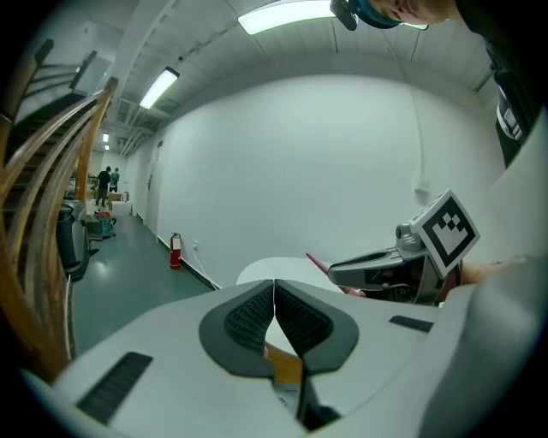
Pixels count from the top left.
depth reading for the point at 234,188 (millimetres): 1085
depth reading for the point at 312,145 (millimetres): 806
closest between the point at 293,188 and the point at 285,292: point at 285,292
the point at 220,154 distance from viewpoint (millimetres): 1172
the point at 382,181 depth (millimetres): 630
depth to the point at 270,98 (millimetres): 941
